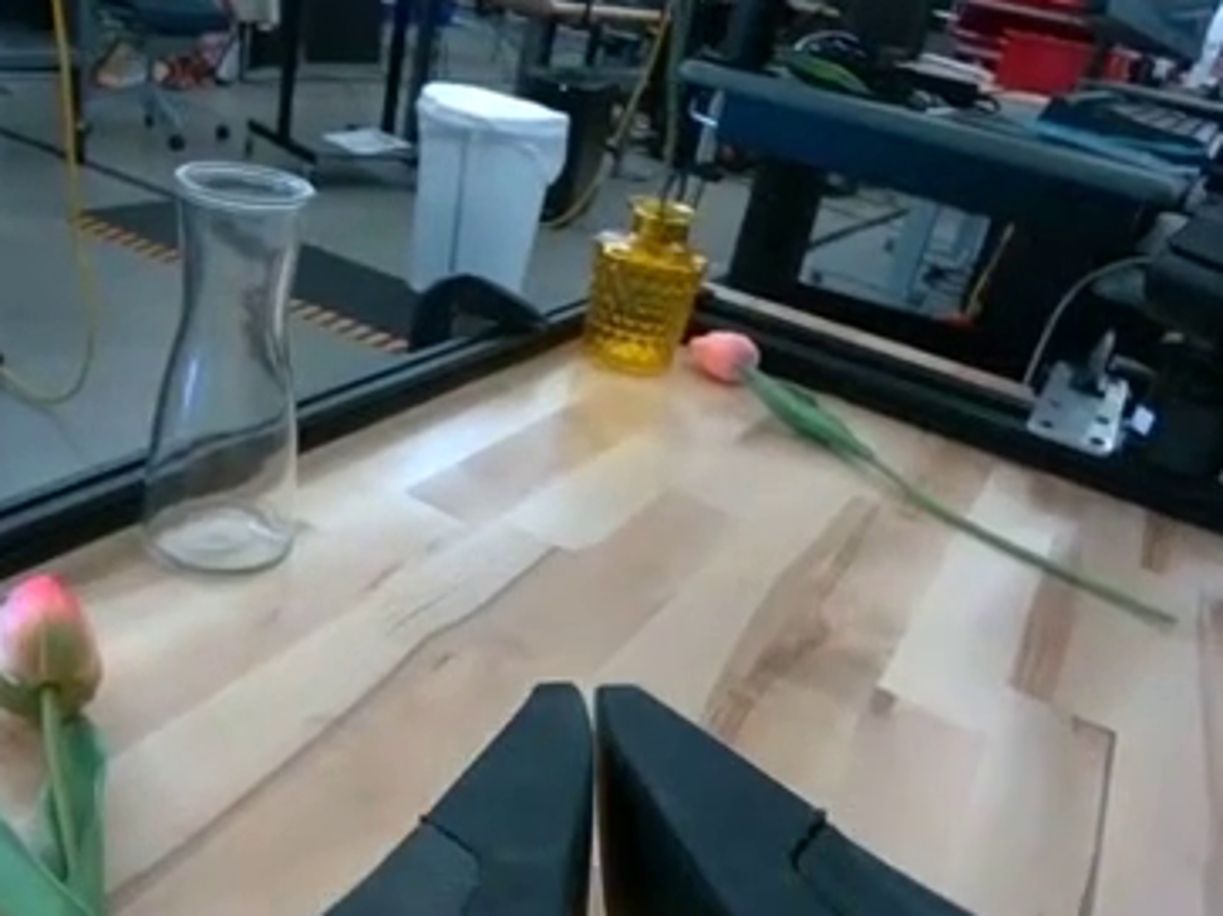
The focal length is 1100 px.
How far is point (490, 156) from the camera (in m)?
3.240
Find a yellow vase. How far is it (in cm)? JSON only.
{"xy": [645, 271], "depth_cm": 66.6}
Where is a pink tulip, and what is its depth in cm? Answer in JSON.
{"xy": [38, 644], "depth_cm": 31.5}
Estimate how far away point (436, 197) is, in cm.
342.2
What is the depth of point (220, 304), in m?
0.371
